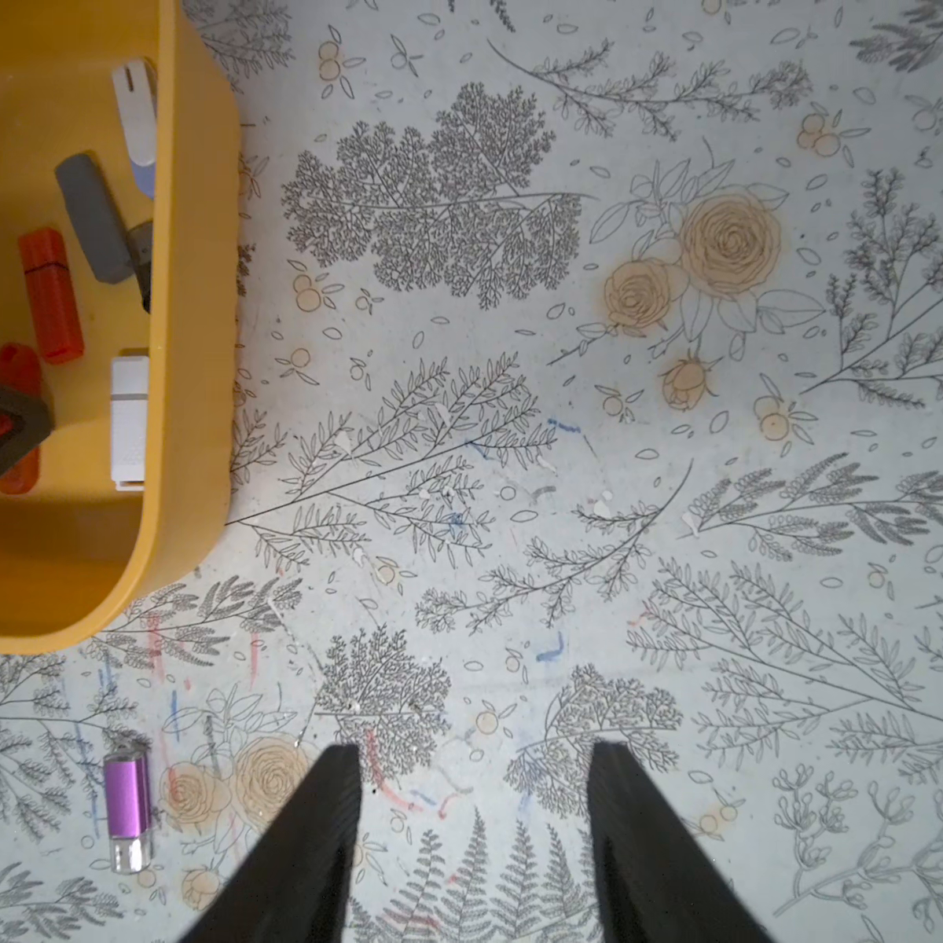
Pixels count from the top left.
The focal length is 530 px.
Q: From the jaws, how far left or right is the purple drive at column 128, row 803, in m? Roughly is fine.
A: Something like 0.15m left.
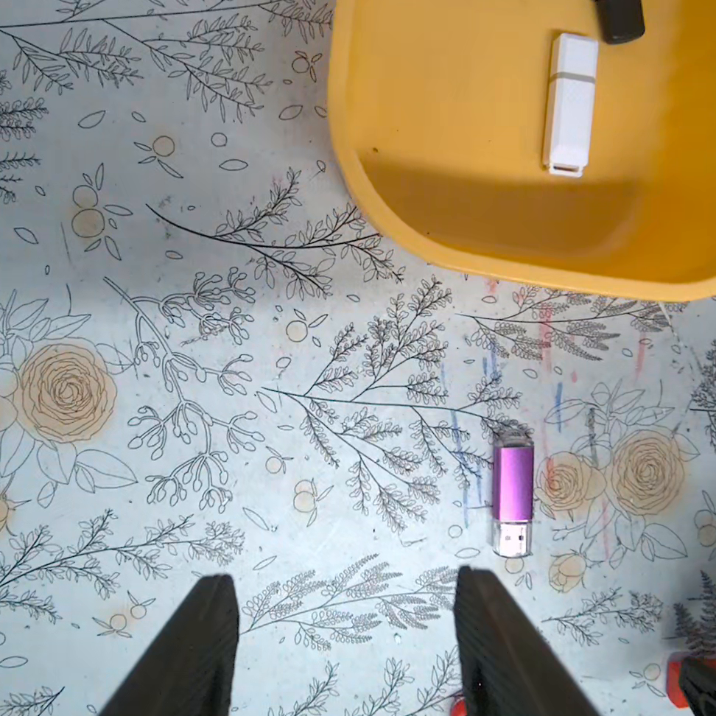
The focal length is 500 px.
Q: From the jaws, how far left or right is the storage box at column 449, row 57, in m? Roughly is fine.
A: Something like 0.05m right.
